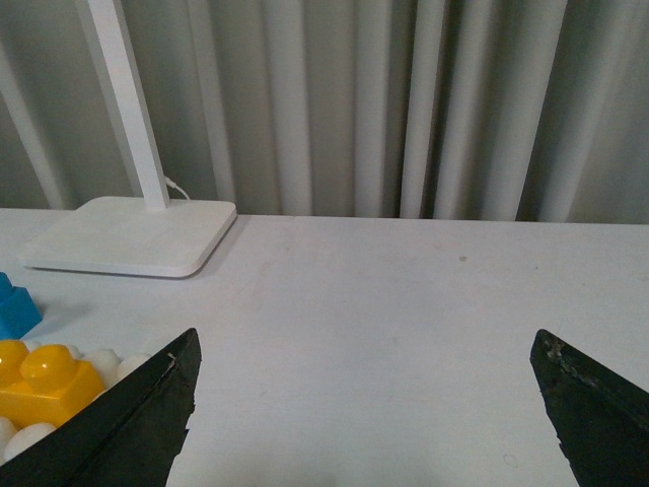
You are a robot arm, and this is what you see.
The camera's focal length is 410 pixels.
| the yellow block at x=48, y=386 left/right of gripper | Left |
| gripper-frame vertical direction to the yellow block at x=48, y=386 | Down |
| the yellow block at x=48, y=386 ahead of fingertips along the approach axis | 80 millimeters |
